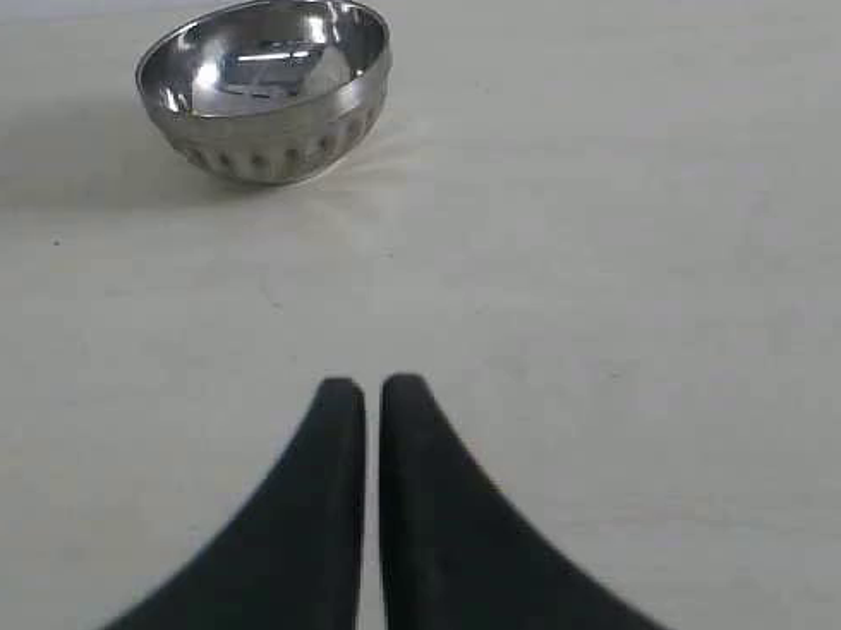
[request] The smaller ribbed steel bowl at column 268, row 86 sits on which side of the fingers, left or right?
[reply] It's left for the smaller ribbed steel bowl at column 268, row 86.
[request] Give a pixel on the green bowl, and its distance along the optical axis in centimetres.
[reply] I don't see the green bowl anywhere in the frame.
